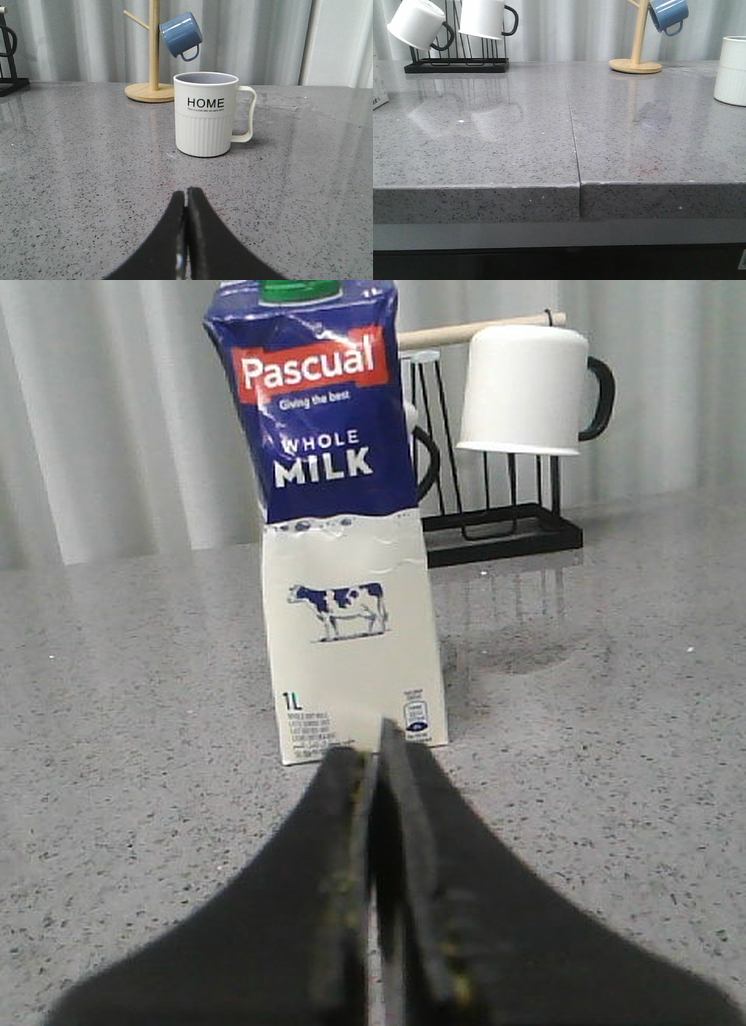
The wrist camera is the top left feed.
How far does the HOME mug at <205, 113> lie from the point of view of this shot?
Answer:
33.3 cm
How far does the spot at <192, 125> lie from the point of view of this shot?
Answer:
34.2 cm
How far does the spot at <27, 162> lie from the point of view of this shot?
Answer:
34.0 cm
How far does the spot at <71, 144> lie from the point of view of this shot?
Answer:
39.0 cm
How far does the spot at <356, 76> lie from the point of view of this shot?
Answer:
74.0 cm
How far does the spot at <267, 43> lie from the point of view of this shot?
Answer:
75.6 cm
